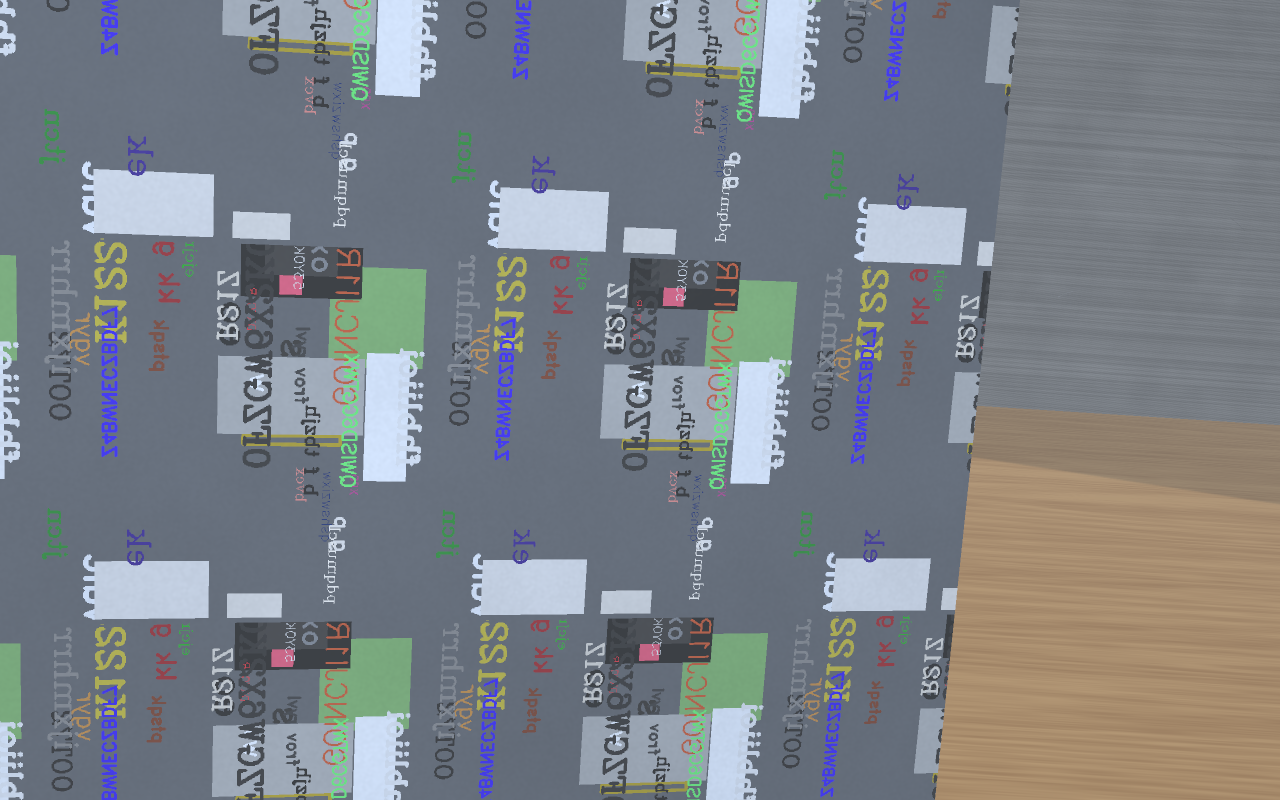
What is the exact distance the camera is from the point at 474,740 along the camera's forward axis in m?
0.28

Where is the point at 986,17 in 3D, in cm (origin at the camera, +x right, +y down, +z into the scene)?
(5.5, -6.1, 27.2)

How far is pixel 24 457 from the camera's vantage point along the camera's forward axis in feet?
0.84

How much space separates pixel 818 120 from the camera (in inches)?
10.63

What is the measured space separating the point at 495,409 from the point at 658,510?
1.26 inches

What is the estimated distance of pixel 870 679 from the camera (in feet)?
0.96

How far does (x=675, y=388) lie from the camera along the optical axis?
27.4cm

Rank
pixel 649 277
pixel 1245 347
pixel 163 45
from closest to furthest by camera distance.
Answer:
1. pixel 163 45
2. pixel 649 277
3. pixel 1245 347

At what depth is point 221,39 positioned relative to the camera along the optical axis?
248 mm

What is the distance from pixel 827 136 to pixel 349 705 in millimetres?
118

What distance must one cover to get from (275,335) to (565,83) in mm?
58

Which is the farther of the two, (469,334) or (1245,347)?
(1245,347)

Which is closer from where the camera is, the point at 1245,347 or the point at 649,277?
the point at 649,277

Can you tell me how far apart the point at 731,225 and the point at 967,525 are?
1.346 ft

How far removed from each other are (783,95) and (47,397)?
0.396ft

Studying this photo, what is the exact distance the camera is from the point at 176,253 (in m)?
0.25

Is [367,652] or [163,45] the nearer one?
[163,45]

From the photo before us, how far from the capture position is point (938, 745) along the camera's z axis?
29.9 cm

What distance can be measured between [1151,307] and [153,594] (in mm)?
821

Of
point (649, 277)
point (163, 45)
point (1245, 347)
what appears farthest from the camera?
point (1245, 347)

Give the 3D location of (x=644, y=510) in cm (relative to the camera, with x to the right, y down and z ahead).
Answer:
(0.1, 1.8, 27.8)

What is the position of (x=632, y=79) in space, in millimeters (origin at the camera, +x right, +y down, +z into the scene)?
(-1, -49, 262)

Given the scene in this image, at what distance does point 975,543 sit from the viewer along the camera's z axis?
0.63 m
